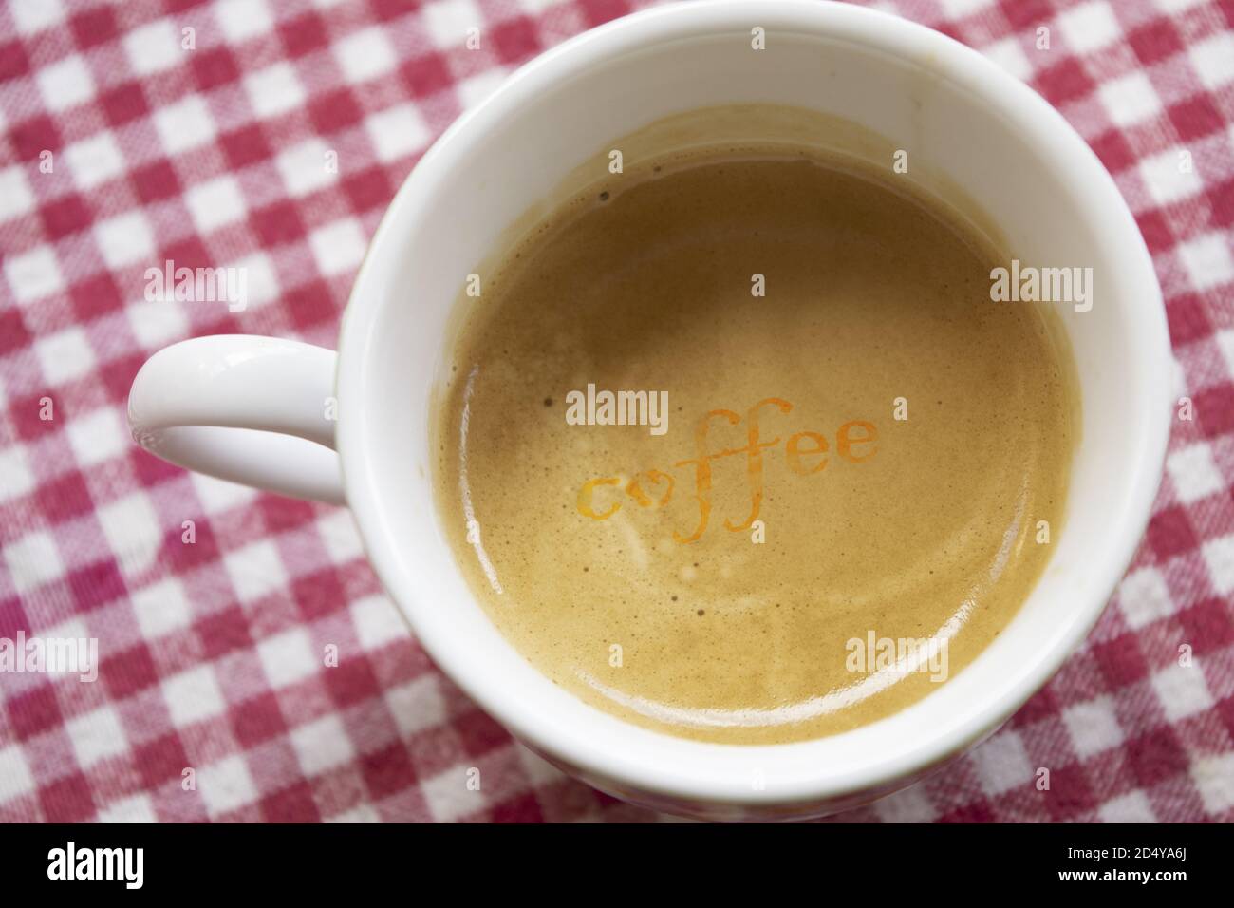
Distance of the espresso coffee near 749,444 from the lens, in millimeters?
187mm
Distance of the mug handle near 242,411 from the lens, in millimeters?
168mm
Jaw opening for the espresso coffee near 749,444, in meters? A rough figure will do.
0.06m
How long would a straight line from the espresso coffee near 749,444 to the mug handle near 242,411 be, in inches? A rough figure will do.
2in
